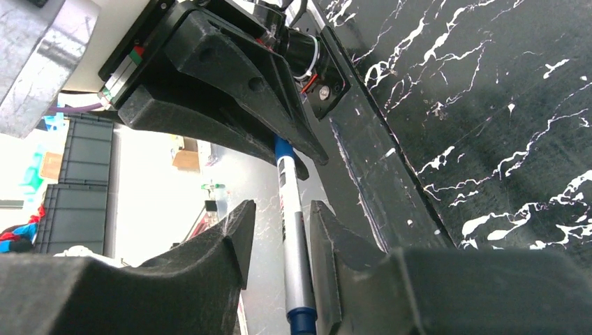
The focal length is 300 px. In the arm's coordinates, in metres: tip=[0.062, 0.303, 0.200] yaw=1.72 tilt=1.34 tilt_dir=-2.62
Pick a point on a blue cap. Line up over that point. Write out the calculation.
Blue cap: pixel (303, 314)
Going straight down, the gripper lands at: (472, 222)
Error right in the picture ≈ 0.039 m (measured parallel to the ground, though from here the point appears left of the landing spot)
Error up in the picture ≈ -0.042 m
Picture right, in the arm's axes = (cos(yaw), sin(yaw)) = (cos(1.72), sin(1.72)) = (-0.149, 0.989)
Picture up, in the arm's axes = (-sin(yaw), cos(yaw)) = (-0.989, -0.149)
Move = error right · picture right + error up · picture up = 0.039 · (-0.149, 0.989) + (-0.042) · (-0.989, -0.149) = (0.036, 0.045) m
Target = tip + move = (0.062, 0.303) + (0.036, 0.045) = (0.098, 0.348) m
Distance to move = √(0.036² + 0.045²) = 0.058 m
Lined up already (within 0.02 m)? 0.058 ≥ 0.02, so no
